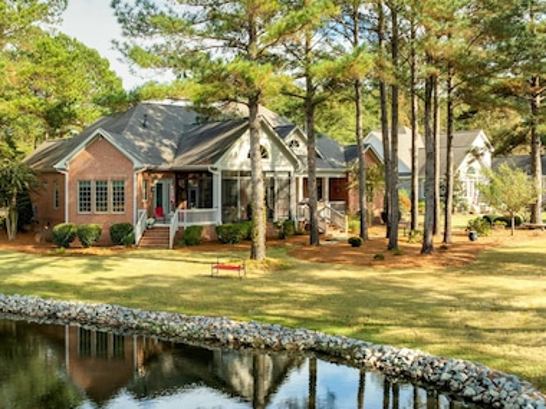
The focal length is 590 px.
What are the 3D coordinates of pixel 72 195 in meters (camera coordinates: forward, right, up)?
(27.82, -9.66, 0.41)

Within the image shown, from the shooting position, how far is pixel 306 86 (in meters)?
25.7

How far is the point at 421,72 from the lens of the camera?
883 inches

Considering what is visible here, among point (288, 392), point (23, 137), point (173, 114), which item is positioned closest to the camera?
point (288, 392)

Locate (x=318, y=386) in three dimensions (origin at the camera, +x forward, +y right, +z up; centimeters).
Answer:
(1155, 83, -344)

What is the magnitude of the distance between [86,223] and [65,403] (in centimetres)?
1817

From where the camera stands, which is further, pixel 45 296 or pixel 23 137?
pixel 23 137

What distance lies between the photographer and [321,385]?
11.6m

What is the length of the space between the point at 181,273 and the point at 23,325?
6.22 m

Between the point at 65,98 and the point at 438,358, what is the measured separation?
23.6 meters

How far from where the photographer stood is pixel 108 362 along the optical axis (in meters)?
12.8

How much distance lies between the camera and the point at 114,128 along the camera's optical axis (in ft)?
101

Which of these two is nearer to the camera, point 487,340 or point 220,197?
point 487,340

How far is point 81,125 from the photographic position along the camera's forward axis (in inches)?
1466

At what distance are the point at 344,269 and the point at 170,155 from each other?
12.6m

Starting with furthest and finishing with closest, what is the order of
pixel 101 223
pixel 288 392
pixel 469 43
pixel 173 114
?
1. pixel 173 114
2. pixel 101 223
3. pixel 469 43
4. pixel 288 392

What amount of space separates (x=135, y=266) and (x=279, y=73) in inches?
353

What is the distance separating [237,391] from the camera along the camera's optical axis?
37.2ft

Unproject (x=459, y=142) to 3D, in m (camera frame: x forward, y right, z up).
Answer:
(52.10, 15.75, 5.34)

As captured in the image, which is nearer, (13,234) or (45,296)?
(45,296)

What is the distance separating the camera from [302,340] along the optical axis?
13306 millimetres

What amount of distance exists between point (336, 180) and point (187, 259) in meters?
17.1

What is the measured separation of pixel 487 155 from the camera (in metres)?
55.2
